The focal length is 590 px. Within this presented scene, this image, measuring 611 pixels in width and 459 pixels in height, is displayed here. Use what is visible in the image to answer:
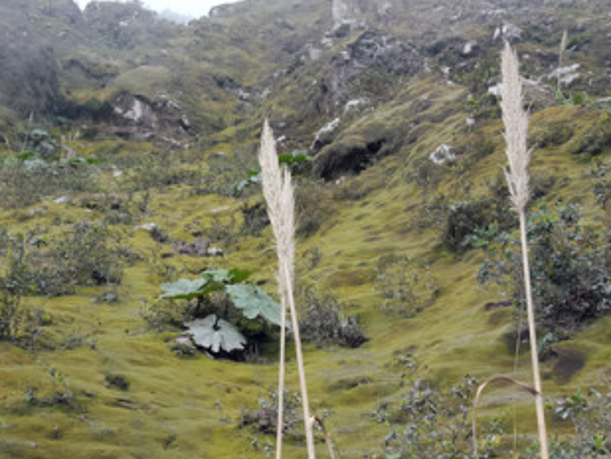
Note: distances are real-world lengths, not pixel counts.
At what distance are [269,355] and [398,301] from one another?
2.10 m

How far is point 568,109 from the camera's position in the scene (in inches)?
521

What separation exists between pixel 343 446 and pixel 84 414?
2.41 meters

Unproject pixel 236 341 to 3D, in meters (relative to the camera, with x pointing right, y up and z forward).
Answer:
(-1.01, -1.60, 8.57)

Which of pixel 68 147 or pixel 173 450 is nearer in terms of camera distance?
pixel 173 450

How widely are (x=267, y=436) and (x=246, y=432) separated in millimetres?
247

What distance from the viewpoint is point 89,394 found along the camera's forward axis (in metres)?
5.88

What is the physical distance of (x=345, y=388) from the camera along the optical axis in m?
6.91

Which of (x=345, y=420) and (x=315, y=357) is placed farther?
(x=315, y=357)

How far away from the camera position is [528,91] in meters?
16.5

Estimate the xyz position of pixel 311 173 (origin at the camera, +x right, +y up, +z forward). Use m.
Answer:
(0.17, 1.91, 20.03)

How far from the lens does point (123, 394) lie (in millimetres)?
6222

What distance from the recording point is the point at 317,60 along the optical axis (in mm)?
45837

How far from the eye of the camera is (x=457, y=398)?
4.94 metres

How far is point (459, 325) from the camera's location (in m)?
7.56

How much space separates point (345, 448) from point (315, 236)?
9.59m

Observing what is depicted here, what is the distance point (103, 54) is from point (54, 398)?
6001 centimetres

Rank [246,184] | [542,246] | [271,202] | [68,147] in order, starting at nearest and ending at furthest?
[271,202] → [542,246] → [246,184] → [68,147]

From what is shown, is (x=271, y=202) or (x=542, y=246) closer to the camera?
(x=271, y=202)

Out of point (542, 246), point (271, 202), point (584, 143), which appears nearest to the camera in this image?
point (271, 202)

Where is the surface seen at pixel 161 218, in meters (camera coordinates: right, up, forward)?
(-4.41, 0.34, 17.88)

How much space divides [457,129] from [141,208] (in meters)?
9.91

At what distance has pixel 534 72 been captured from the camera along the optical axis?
23401 mm
